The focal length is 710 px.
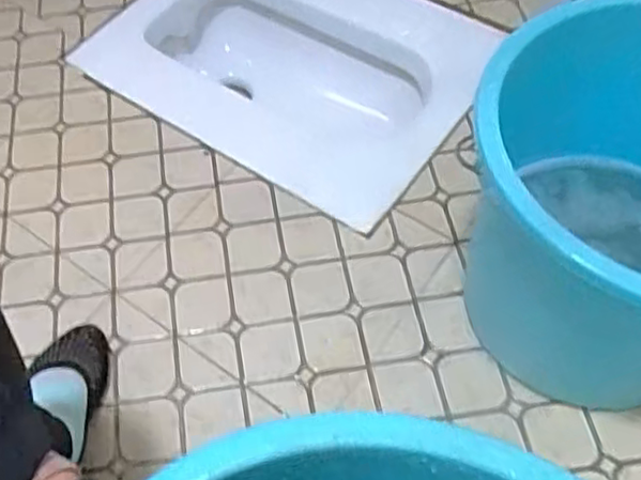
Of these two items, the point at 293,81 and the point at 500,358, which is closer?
the point at 500,358

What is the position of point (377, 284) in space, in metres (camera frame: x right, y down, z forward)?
(0.065, 0.054, 0.875)

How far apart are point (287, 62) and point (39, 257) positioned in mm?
552

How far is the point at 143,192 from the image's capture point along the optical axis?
966 millimetres

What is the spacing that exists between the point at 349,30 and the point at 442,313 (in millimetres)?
530

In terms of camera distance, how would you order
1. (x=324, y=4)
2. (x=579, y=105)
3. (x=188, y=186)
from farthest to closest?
(x=324, y=4), (x=188, y=186), (x=579, y=105)

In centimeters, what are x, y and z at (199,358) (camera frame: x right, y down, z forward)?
(-14.4, 13.8, 82.0)

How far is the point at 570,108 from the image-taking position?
2.531ft

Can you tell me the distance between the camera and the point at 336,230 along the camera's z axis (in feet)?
2.993

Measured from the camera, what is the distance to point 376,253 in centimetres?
90.1

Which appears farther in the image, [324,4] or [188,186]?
[324,4]

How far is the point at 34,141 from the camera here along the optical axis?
98.6cm

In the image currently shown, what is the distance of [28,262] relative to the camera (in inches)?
34.90

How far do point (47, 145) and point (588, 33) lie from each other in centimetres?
71.0

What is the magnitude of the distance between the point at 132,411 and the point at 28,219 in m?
0.326

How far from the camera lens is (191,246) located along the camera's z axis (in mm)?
905

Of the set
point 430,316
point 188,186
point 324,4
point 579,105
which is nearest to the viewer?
point 579,105

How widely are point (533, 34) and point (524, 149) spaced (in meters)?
0.183

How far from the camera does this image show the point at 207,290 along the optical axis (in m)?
0.876

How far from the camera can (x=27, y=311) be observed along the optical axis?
83.2cm

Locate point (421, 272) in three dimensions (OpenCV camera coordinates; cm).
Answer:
(11.9, 3.8, 88.6)

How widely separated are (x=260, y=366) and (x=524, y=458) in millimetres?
458

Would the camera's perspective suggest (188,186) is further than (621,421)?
Yes
